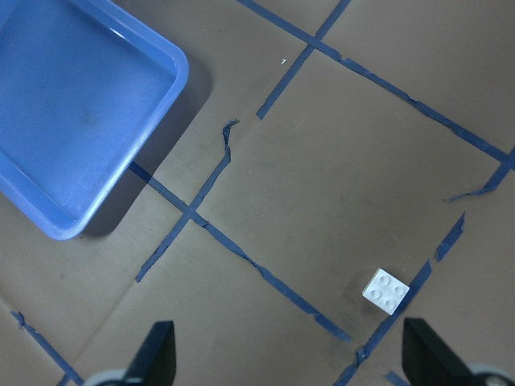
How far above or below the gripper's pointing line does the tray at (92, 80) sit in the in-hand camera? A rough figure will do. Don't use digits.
one hundred seventy-four millimetres up
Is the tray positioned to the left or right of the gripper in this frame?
left
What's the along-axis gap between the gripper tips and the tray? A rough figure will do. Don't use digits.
three hundred forty millimetres
